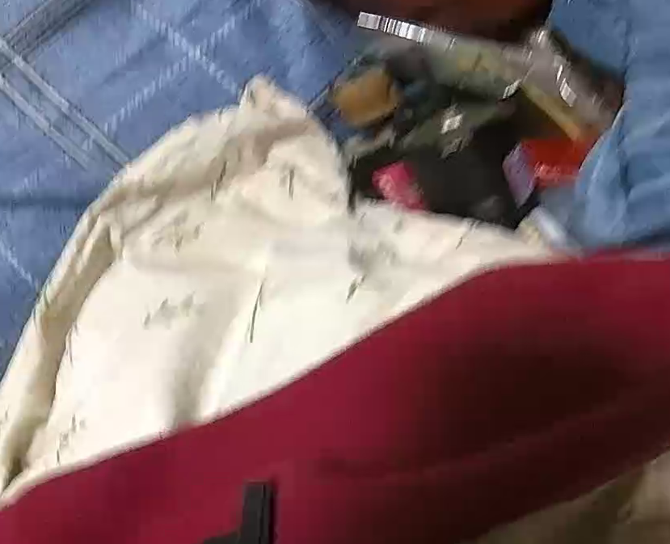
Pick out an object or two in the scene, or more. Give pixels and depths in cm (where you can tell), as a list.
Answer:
- sleeve (511, 395)
- pillow (237, 266): 23.0 cm

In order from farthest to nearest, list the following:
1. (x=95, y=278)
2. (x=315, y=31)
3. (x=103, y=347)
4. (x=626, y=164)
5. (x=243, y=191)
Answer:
(x=315, y=31), (x=243, y=191), (x=95, y=278), (x=103, y=347), (x=626, y=164)

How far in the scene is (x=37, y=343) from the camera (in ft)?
0.75

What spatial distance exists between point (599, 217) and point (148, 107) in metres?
0.24

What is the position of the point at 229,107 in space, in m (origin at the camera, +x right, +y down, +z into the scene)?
(-0.060, -0.100, 0.281)

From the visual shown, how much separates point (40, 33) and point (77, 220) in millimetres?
128

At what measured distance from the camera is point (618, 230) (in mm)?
167

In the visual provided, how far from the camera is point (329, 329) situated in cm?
18.4

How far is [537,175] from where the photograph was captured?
0.819ft

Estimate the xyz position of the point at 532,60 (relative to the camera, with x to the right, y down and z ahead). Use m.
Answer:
(0.111, -0.122, 0.246)

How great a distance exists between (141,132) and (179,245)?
7.9 centimetres

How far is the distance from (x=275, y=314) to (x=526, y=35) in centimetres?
21.9

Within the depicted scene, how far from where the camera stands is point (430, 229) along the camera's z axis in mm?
217

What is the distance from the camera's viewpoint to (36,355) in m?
0.23

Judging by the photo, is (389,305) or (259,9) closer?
(389,305)

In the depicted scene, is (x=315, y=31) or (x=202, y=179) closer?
(x=202, y=179)

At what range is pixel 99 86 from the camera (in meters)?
0.26

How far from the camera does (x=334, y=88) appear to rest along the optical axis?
296mm
